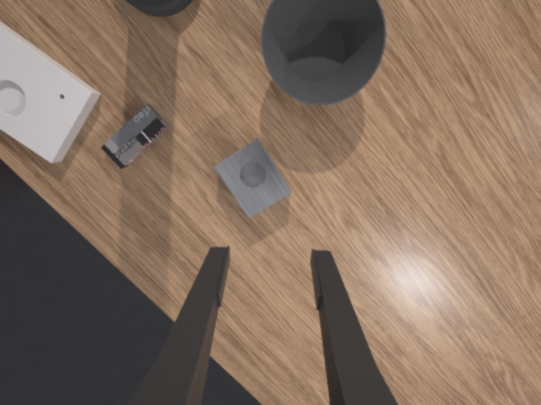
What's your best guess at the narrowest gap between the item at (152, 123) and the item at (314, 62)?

0.127 meters

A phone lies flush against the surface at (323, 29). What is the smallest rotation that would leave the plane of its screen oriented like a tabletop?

0°

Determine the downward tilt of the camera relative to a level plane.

75°

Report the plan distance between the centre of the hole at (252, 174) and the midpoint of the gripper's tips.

0.022 meters

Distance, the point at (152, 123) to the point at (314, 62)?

0.182 meters

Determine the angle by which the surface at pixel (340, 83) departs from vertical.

29°

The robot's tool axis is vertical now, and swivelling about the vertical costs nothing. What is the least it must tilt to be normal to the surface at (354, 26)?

61°

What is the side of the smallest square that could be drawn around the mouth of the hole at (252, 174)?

0.027 meters

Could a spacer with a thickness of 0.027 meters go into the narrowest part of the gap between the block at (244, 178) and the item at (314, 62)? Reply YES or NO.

YES

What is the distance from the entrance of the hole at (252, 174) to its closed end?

0.012 meters

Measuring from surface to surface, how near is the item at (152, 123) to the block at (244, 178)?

0.066 meters

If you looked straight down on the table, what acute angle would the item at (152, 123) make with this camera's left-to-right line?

40°

